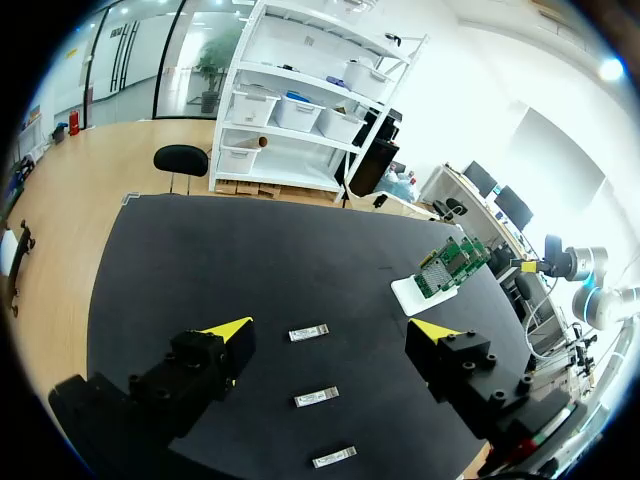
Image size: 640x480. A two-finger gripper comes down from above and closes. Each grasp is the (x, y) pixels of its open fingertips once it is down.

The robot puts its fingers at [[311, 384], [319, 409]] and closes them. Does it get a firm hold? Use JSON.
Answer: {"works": true}

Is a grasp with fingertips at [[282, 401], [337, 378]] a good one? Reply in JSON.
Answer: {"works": false, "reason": "slips"}

